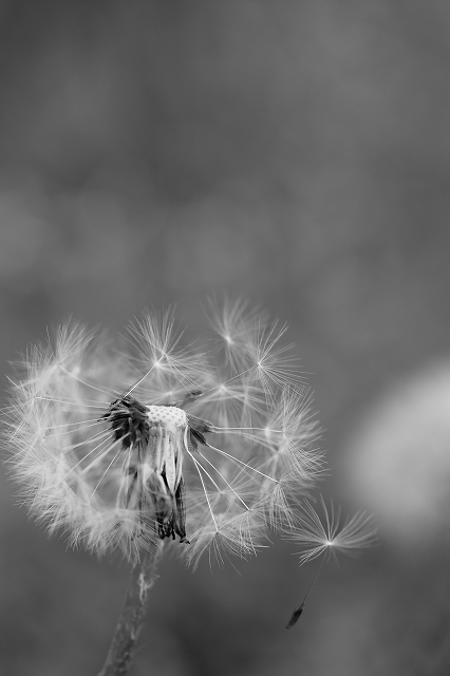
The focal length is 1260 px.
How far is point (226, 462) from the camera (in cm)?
15.6
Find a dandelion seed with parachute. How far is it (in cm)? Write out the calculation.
Location: (329, 539)
Endpoints: (286, 627), (358, 511)
Apparent size = √((358 − 286)² + (627 − 511)²) = 137 px
Actual size ≈ 1.6 cm
Depth = focal length × actual size ÷ apparent size = 1260 × 1.6 ÷ 137 = 14.7 cm
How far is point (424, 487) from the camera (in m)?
0.16
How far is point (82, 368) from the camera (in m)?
0.17
